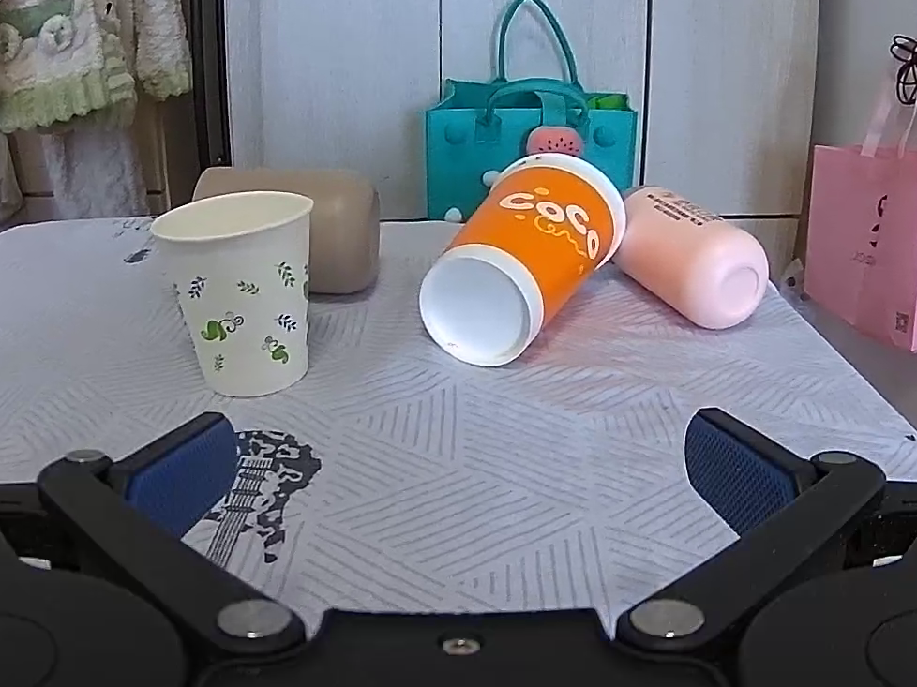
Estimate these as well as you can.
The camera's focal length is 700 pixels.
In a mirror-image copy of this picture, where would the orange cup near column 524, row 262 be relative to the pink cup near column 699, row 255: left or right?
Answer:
Right.
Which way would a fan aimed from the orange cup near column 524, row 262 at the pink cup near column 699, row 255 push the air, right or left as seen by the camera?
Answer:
Right.
